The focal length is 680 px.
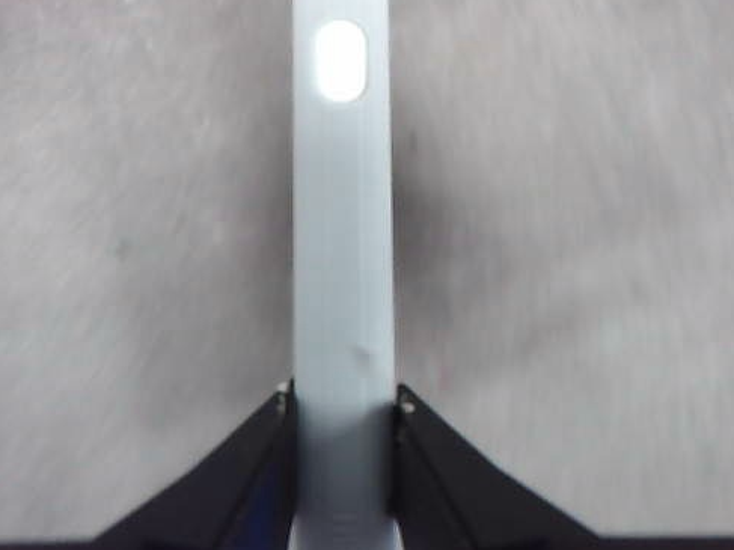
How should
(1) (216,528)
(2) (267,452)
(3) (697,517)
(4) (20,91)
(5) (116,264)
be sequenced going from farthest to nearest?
(4) (20,91) → (5) (116,264) → (3) (697,517) → (2) (267,452) → (1) (216,528)

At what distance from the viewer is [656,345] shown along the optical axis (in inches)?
12.10

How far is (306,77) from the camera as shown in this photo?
11.6 centimetres

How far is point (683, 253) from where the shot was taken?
12.53 inches

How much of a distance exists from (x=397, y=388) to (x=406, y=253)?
19.5cm

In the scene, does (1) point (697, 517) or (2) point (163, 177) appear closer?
(1) point (697, 517)

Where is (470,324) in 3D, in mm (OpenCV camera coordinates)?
(47, 22, 309)

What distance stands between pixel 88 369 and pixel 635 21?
1.035 feet

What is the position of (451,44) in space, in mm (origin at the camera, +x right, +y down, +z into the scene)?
(43, -117, 349)

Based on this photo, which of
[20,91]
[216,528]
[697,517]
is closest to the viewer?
[216,528]

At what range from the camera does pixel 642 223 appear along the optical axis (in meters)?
0.322

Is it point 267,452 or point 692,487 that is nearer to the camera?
point 267,452

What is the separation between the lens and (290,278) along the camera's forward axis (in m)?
0.316

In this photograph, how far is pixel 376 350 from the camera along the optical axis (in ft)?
0.377

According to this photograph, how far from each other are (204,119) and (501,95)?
148mm

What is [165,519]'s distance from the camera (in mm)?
83

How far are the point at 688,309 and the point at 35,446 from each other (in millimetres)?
294

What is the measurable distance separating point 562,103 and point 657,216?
0.071 meters

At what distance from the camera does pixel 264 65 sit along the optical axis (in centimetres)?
34.7

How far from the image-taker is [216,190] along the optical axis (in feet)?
1.078

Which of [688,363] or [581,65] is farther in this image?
[581,65]

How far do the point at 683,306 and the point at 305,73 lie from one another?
0.252 m

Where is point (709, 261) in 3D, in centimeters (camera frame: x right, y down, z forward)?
(15.5, -0.6, 31.7)
